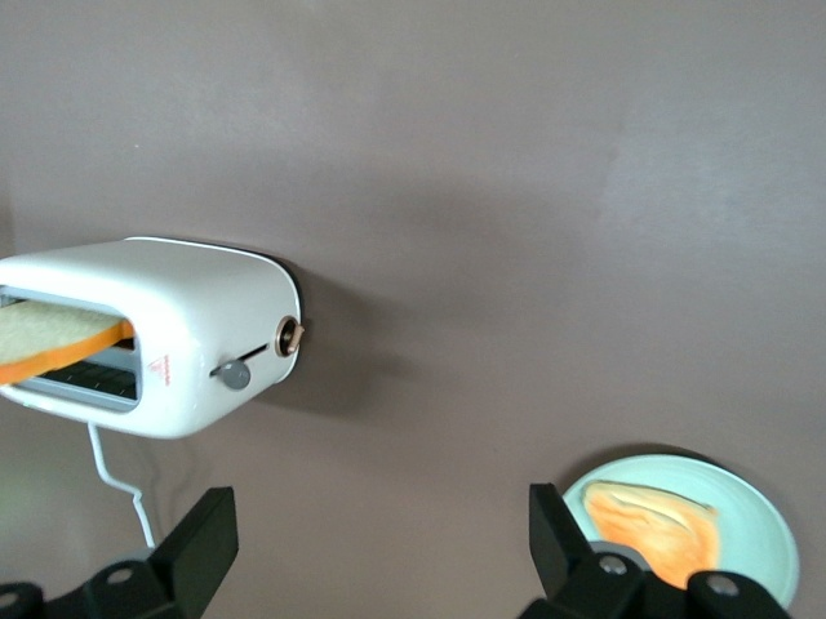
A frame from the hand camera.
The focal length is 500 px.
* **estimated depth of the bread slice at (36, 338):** 352 mm
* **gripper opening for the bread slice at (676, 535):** 59 mm
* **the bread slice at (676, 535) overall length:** 117 mm
